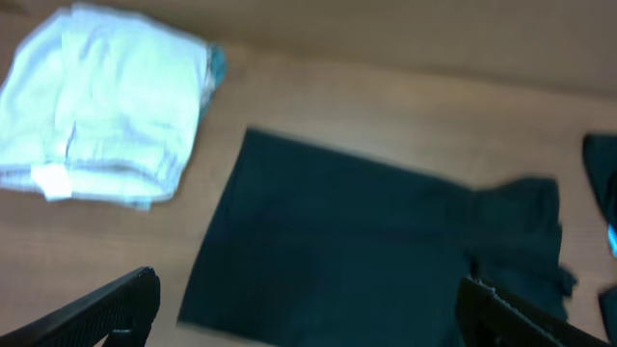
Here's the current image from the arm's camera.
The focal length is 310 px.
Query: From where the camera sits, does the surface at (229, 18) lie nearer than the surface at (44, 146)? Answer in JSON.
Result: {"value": false}
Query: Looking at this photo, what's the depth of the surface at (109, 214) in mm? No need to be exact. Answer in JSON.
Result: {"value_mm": 483}
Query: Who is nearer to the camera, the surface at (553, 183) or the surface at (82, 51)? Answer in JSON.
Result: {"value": "surface at (82, 51)"}
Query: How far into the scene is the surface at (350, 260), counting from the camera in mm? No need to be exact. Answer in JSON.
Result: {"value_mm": 510}
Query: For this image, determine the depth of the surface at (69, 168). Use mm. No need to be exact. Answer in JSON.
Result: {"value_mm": 427}
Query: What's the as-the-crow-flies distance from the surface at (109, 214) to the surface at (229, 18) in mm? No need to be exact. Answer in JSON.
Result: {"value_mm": 372}
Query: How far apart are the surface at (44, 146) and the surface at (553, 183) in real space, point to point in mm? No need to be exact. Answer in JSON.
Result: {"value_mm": 834}
